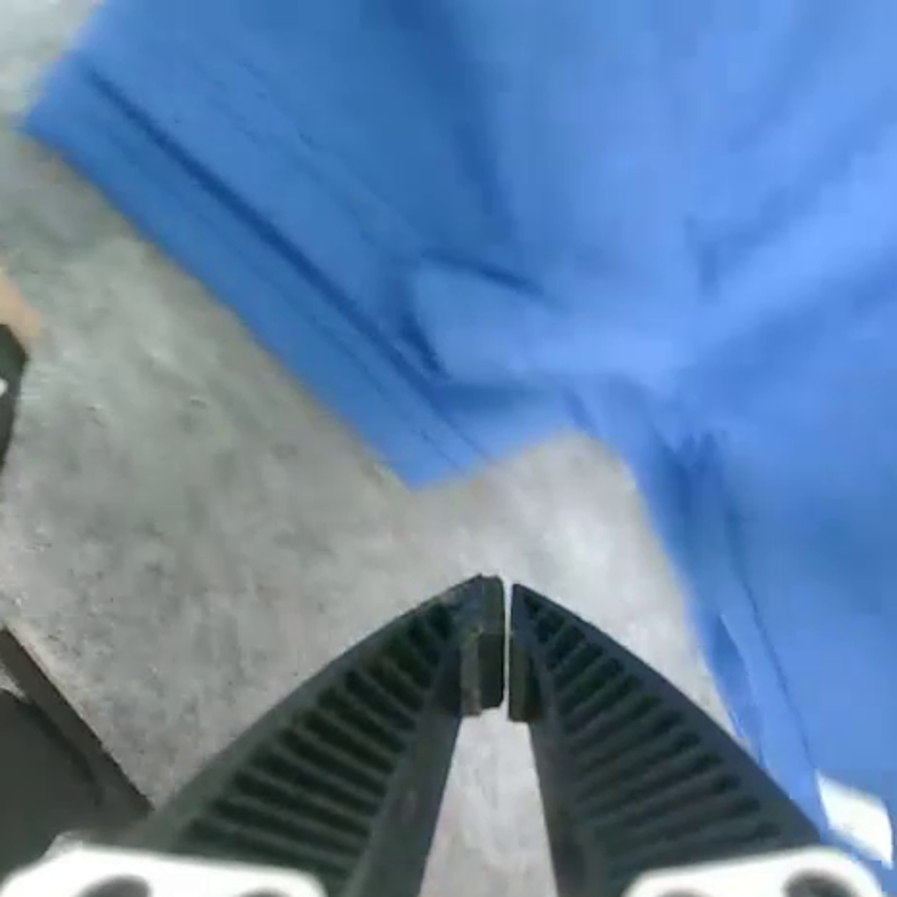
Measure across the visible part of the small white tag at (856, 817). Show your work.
Physical span ~ 1.3 cm
Edge pixels: (843, 835), (871, 798)
Span in the image = sqrt((871 - 843)**2 + (835 - 798)**2) = 46 px
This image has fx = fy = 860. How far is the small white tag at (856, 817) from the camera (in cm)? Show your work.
Distance from the camera = focal length * physical span / span in the image = 860 * 1.3 / 46 = 24.3 cm
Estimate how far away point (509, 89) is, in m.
0.167
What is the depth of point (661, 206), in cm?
17.6
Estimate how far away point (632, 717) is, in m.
0.101
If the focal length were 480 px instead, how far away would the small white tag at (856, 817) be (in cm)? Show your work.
Distance from the camera = focal length * physical span / span in the image = 480 * 1.3 / 46 = 13.6 cm
